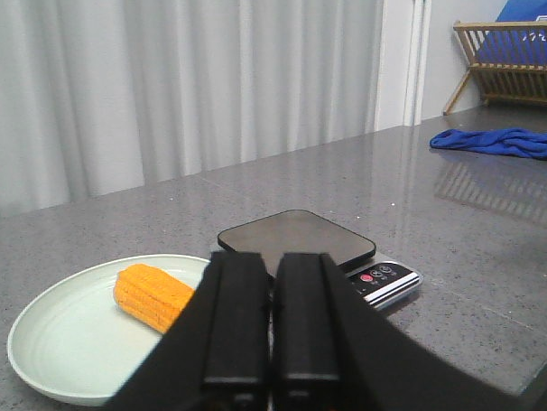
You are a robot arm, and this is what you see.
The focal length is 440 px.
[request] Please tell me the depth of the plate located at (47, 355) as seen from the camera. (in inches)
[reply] It's roughly 14.7 inches from the lens.
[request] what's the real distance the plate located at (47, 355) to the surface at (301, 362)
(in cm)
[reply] roughly 36.3 centimeters
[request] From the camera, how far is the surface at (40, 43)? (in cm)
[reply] I'd estimate 62.9 centimeters.
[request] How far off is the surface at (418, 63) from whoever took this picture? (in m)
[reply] 1.215 meters or so.
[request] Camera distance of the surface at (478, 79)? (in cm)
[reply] Somewhere near 148.1 centimeters.
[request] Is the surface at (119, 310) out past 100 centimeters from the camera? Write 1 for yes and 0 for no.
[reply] 0
